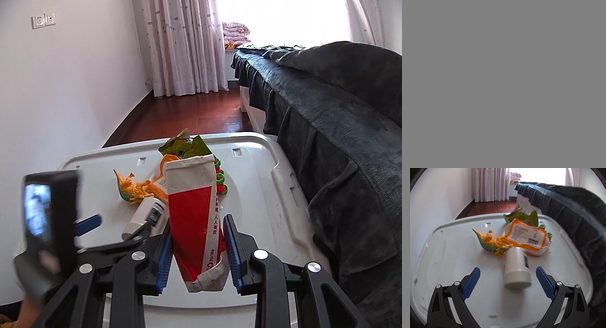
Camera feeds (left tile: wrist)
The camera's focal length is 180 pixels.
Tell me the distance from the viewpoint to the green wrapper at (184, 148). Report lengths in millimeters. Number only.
360
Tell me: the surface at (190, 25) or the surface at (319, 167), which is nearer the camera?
surface at (319, 167)
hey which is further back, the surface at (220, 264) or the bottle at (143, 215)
bottle at (143, 215)
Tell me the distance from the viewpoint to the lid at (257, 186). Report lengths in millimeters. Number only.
316
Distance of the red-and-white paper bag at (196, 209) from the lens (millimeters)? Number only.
90
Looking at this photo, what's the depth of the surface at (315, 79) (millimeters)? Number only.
340
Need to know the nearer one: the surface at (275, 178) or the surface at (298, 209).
surface at (298, 209)
